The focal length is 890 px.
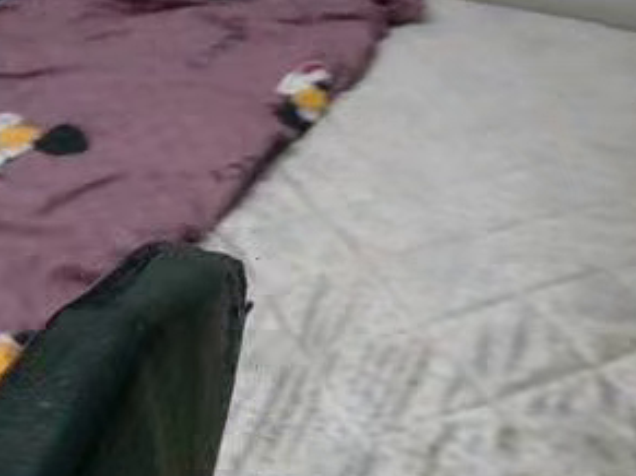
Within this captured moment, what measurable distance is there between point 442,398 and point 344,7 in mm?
646

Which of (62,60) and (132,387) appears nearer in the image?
(132,387)

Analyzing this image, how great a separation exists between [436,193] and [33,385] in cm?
79.1

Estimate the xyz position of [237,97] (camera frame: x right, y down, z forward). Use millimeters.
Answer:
(-81, -146, 952)

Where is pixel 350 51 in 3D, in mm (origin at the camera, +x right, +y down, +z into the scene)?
(41, -221, 1063)

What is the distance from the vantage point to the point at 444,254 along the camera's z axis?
765 mm

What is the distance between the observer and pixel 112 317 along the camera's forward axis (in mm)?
78

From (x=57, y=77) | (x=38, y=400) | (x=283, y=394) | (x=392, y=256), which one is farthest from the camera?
(x=57, y=77)

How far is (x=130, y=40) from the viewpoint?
1.043m

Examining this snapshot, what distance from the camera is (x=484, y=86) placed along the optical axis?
1.048m

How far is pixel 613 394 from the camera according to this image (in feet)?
2.043

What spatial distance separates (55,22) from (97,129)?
0.806 ft

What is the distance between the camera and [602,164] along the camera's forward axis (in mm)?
901

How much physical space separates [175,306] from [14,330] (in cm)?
59.3

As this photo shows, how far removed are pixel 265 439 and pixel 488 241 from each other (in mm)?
294

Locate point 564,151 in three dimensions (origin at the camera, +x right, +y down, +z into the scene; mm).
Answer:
(261, -91, 920)

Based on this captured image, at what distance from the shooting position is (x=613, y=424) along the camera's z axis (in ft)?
1.963

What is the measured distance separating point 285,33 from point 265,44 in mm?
39

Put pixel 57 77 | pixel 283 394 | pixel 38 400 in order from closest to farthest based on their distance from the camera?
1. pixel 38 400
2. pixel 283 394
3. pixel 57 77

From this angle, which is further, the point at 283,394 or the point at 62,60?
the point at 62,60

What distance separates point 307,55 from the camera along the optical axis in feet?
3.381

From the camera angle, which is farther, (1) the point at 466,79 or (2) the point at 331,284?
(1) the point at 466,79

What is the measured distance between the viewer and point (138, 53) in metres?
1.022
